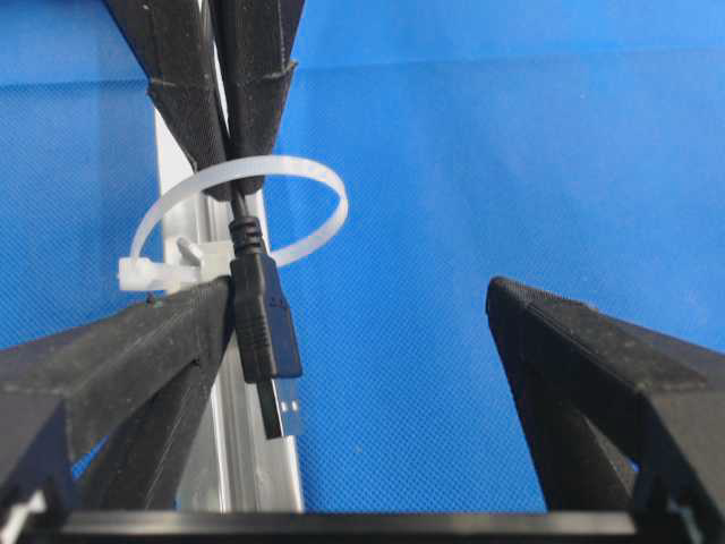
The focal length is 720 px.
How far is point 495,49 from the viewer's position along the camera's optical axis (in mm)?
281

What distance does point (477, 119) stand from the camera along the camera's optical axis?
26.4cm

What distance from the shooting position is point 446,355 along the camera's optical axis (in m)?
0.219

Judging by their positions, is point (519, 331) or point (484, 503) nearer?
point (519, 331)

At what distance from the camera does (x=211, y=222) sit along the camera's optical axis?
8.51 inches

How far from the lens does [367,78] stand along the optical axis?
26.9cm

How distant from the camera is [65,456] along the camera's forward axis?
0.079m

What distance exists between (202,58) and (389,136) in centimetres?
11.7

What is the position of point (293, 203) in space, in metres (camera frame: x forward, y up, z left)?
(0.241, 0.021, 0.018)

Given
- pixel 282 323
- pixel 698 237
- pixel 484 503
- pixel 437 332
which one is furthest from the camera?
pixel 698 237

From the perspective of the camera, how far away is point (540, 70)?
0.278 meters

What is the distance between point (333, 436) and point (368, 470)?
0.014 meters

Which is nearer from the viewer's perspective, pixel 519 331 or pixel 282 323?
pixel 519 331

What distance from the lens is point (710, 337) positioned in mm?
229

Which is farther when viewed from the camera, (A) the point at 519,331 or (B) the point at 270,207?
(B) the point at 270,207

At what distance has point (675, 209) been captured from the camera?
0.829 feet

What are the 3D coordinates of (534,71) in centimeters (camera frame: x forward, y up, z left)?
(27.7, 7.5, -7.1)

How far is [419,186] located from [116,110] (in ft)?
0.357

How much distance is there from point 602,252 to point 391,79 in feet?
0.324

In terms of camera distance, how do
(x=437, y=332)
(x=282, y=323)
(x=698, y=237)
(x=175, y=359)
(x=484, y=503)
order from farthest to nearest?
(x=698, y=237), (x=437, y=332), (x=484, y=503), (x=282, y=323), (x=175, y=359)

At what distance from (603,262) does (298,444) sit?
0.117 meters

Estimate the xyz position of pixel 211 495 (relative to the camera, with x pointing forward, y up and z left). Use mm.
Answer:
(186, -59, 36)

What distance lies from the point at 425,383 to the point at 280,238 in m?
0.066
